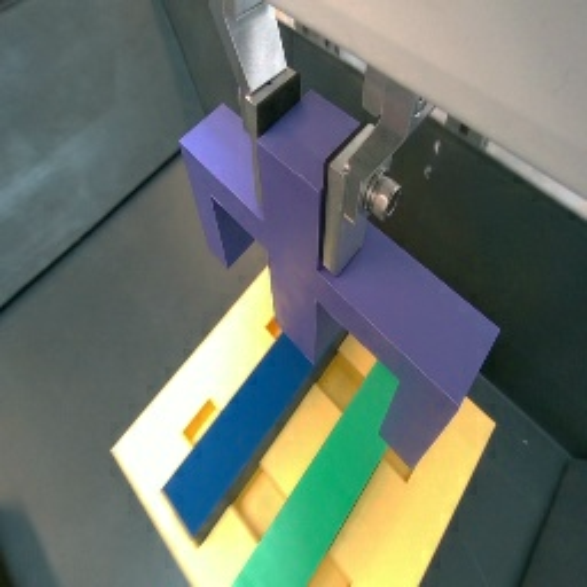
Nearer to camera: pixel (51, 235), or pixel (535, 379)? Reply in plain English.
Closer: pixel (535, 379)

Find the distance between pixel (207, 60) and the camera. A rough figure will do. Reply in plain English.
0.47 m or so.

how far pixel (535, 379) from pixel (51, 235)
A rough figure will do. Reply in plain English.
0.55 m or so.

What distance is there between pixel (207, 60) and pixel (290, 370)? A rough figure will do. Reply in plain English.
I'd say 0.35 m.

